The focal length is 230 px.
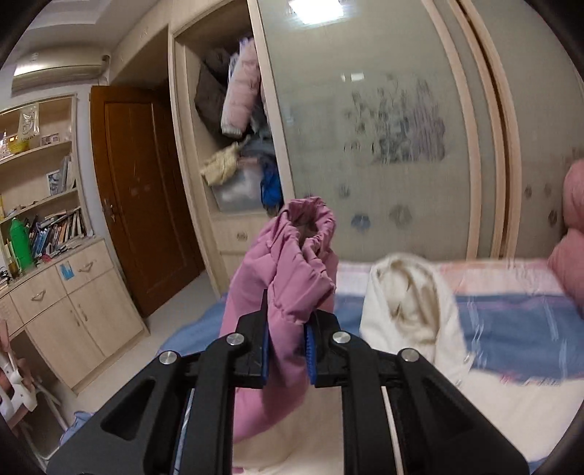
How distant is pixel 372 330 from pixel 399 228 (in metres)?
0.53

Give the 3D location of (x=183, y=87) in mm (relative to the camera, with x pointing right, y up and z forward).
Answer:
(-613, 875, 982)

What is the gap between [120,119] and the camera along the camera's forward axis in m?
1.27

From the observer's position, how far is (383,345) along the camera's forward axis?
385 millimetres

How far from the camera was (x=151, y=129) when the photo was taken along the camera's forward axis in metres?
1.60

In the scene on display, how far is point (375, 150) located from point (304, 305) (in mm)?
816

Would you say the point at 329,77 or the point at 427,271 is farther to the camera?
the point at 329,77

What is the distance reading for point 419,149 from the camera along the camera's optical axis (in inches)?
26.77

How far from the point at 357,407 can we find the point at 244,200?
115.1 cm

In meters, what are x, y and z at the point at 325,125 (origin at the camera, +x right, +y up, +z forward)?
(0.143, 0.436, 0.784)

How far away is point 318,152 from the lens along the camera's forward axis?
83.7 cm

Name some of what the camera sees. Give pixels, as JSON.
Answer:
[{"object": "pink sleeve", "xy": [288, 277]}]

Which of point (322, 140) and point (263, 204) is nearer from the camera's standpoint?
point (322, 140)

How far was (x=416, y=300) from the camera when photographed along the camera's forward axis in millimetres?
428

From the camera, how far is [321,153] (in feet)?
2.74

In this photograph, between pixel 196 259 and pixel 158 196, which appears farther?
pixel 196 259

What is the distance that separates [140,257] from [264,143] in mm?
1396

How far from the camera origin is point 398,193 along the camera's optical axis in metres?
0.77
